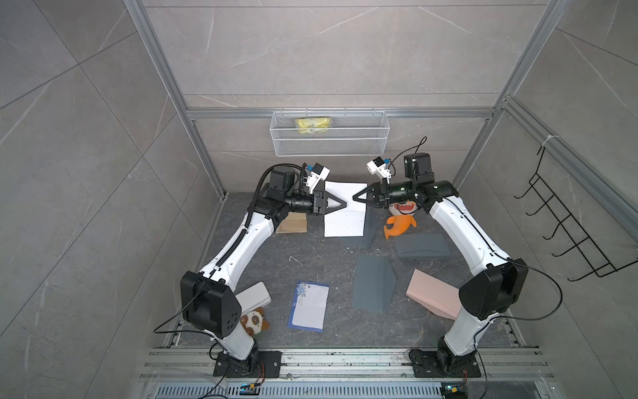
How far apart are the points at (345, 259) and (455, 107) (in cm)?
72.9
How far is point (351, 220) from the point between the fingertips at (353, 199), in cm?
6.5
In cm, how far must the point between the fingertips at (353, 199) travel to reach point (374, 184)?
7.7
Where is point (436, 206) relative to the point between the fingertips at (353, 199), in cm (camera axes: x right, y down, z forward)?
17.8, 2.6, -14.7
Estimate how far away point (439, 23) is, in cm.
73.5
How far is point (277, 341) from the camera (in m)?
0.798
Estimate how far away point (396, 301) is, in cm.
88.4
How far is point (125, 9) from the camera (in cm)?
68.1
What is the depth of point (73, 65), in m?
0.543
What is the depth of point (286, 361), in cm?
76.4
